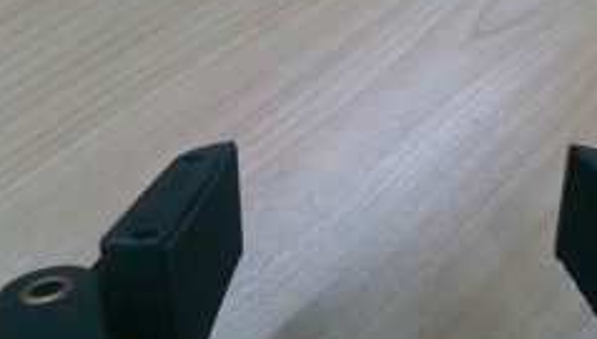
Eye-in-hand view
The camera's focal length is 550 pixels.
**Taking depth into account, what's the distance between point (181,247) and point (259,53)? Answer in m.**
0.104 m

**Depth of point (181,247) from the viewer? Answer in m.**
0.073 m

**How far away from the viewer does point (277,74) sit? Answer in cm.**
16.2 cm

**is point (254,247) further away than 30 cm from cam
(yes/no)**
no

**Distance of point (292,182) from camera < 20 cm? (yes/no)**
yes

